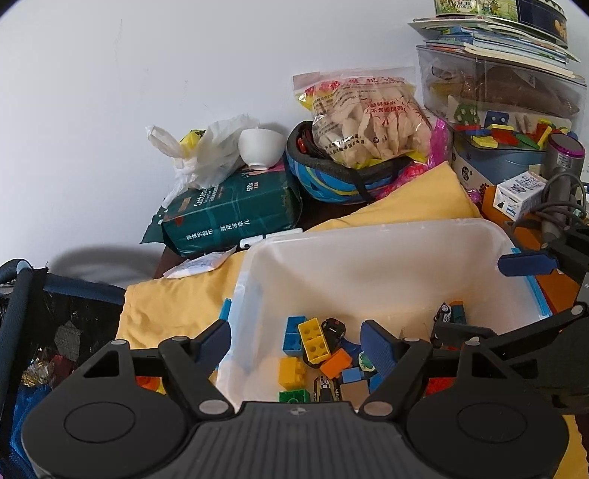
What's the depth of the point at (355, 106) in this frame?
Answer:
roughly 439 mm
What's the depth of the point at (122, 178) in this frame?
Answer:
roughly 607 mm
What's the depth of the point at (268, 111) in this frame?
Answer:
roughly 556 mm
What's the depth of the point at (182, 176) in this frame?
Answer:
roughly 478 mm
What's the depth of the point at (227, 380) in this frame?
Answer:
roughly 175 mm
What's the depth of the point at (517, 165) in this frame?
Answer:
roughly 351 mm
